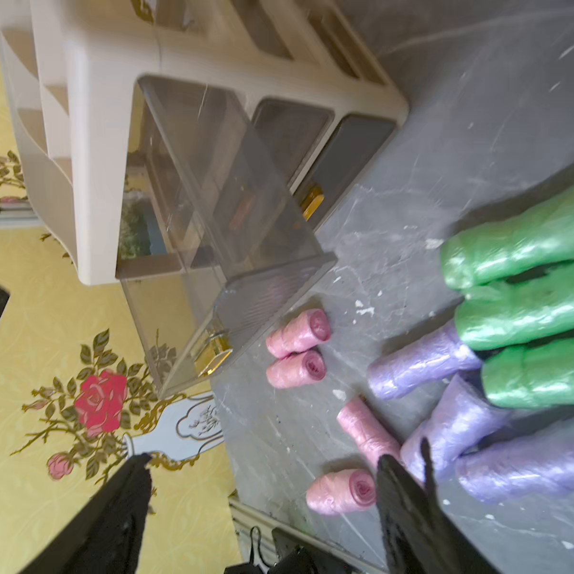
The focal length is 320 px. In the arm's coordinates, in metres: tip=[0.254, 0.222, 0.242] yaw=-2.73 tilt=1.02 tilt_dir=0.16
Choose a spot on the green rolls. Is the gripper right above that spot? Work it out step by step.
Green rolls: pixel (560, 303)
Spot straight below the gripper: (533, 330)
Error right in the picture ≈ 0.010 m
Error up in the picture ≈ 0.020 m
Picture right, in the arm's axes = (cos(yaw), sin(yaw)) = (cos(-2.73), sin(-2.73)) = (-0.916, -0.400)
Picture up, in the arm's axes = (-sin(yaw), cos(yaw)) = (0.400, -0.916)
Move = error right × picture right + error up × picture up = 0.010 × (-0.916, -0.400) + 0.020 × (0.400, -0.916) = (-0.001, -0.022) m
Target = tip + move = (0.254, 0.222) + (-0.001, -0.022) = (0.253, 0.200) m
Length of the move = √((-0.001)² + (-0.022)²) = 0.022 m
Lined up (within 0.02 m)? 0.022 ≥ 0.02, so no
